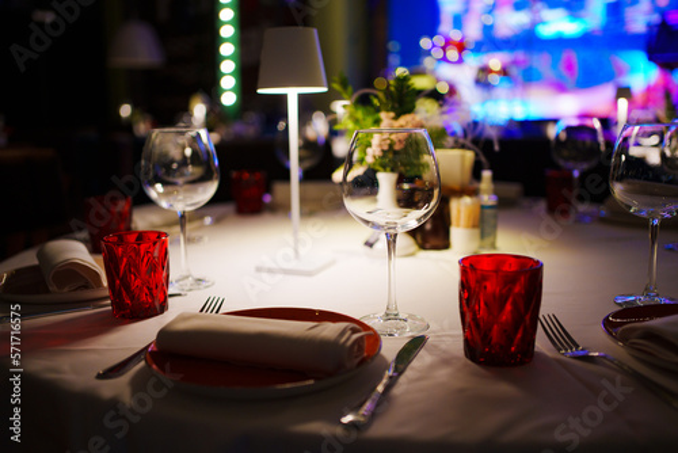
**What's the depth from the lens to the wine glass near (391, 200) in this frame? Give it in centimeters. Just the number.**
101.5

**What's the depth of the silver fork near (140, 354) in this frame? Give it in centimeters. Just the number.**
94.8

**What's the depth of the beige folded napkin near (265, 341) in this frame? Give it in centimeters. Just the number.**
88.1

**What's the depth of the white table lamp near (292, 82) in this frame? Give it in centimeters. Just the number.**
138.6

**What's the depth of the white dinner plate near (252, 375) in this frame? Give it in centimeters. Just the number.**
87.6

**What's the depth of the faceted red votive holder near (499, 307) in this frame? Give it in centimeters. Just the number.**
91.6

